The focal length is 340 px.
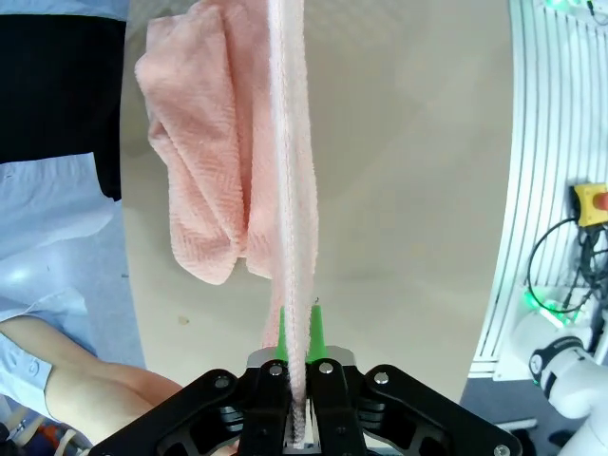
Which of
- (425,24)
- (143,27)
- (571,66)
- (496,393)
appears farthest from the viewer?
(496,393)

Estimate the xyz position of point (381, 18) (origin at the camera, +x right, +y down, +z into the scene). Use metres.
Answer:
(0.108, -0.293, 0.397)

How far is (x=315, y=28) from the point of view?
411 millimetres

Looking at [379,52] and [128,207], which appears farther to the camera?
[128,207]

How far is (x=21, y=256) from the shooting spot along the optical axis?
12.93 inches

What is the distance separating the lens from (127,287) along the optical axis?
556 mm

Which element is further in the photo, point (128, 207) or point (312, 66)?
point (128, 207)

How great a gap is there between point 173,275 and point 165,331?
115 millimetres

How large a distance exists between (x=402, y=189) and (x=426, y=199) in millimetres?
37

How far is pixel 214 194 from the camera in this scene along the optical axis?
0.433m

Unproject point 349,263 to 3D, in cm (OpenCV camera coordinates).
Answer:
(6.7, 4.3, 49.0)

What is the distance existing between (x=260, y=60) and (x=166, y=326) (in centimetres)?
45.9

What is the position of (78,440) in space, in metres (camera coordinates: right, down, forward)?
(-1.938, 1.788, 2.129)

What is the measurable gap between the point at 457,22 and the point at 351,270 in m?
0.393

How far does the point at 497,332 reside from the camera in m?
0.647

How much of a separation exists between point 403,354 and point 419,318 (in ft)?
0.230

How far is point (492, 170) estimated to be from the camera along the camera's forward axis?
1.416 feet

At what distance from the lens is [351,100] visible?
1.419ft

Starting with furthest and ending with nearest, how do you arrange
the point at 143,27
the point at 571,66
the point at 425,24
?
1. the point at 571,66
2. the point at 143,27
3. the point at 425,24

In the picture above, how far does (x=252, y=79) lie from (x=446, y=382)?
0.576m

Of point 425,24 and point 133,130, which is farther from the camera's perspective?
point 133,130

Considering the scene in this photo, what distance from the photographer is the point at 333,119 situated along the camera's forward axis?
0.442m

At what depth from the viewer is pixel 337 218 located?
1.560ft
